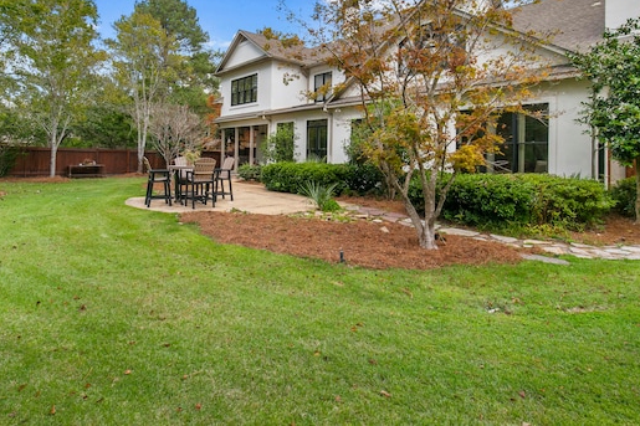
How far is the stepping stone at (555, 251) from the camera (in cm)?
525.4
